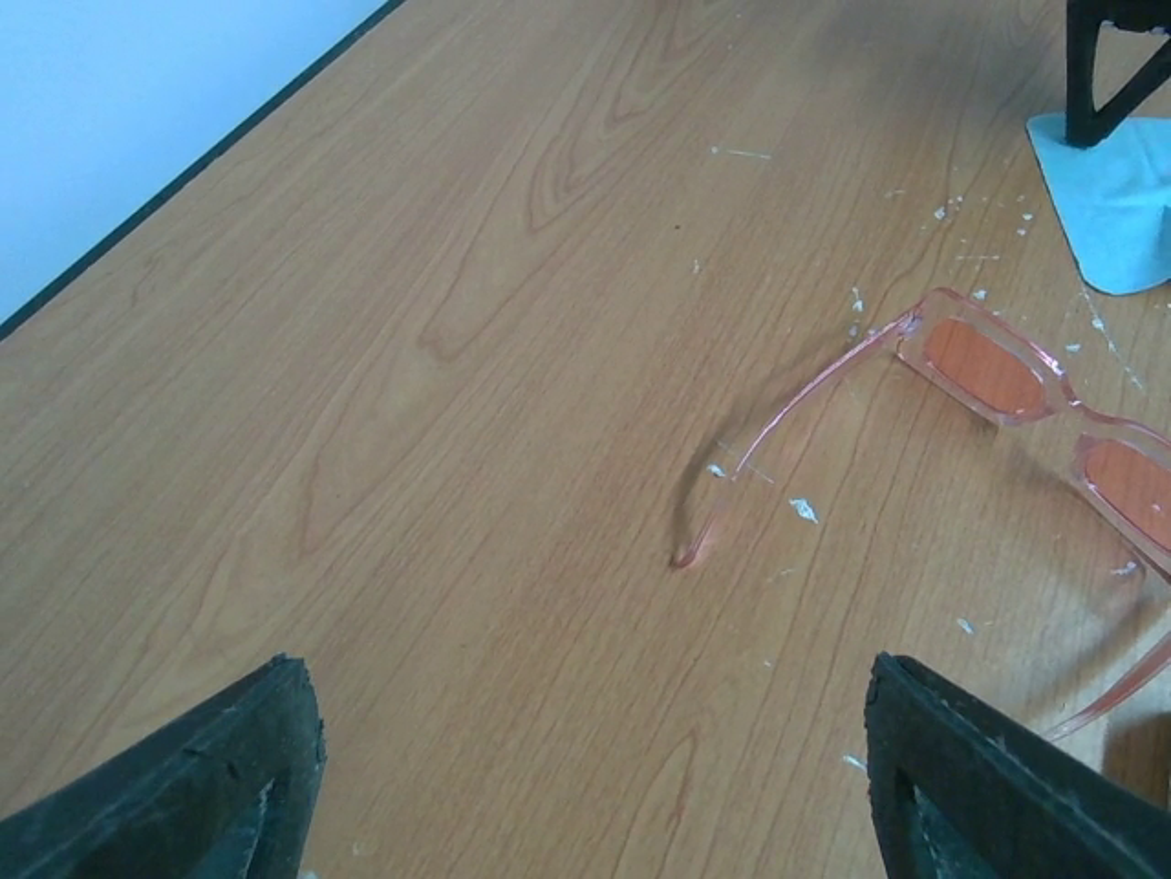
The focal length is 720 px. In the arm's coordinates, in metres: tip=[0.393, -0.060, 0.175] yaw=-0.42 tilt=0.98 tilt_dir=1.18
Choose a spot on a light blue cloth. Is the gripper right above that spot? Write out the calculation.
Light blue cloth: pixel (1107, 187)
Spot straight below the gripper: (616, 808)
Error right in the image ~ 0.267 m
Error up in the image ~ 0.288 m
Image right, in the arm's axes = (cos(yaw), sin(yaw)) = (cos(-0.42), sin(-0.42)) = (0.913, -0.408)
Image up, in the arm's axes = (-sin(yaw), cos(yaw)) = (0.408, 0.913)
Move = error right * image right + error up * image up = 0.267 * (0.913, -0.408) + 0.288 * (0.408, 0.913) = (0.361, 0.154) m
New position = tip + move = (0.393, -0.060) + (0.361, 0.154) = (0.754, 0.094) m
Length of the move = sqrt(0.361**2 + 0.154**2) = 0.392 m
Lined up (within 0.02 m)? 0.392 >= 0.02, so no
